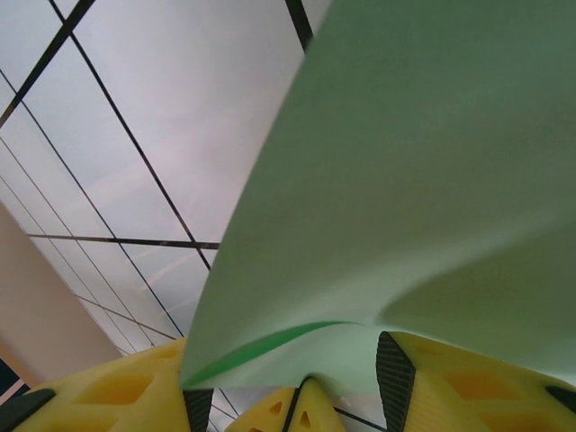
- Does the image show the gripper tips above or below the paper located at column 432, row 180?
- Below
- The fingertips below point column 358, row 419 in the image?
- No
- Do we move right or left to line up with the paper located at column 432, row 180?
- Right
